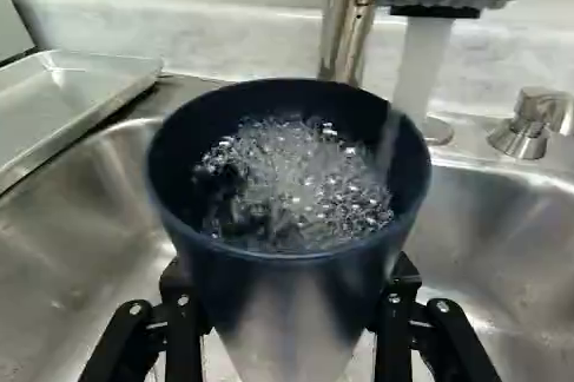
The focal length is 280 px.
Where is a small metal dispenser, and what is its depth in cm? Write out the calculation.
Location: (535, 123)
Edge pixels: (514, 158), (563, 92)
Apparent size = sqrt((563 - 514)**2 + (158 - 92)**2) = 82 px
Actual size ~ 7.5 cm
Distance from the camera = focal length * actual size / apparent size = 280 * 7.5 / 82 = 25.6 cm
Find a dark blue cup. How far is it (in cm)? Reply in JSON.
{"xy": [288, 290], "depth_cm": 7.0}
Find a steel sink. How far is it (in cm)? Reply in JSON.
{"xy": [6, 321], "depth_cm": 25.9}
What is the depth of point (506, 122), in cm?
29.4
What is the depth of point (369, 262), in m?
0.071
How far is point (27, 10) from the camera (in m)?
0.438
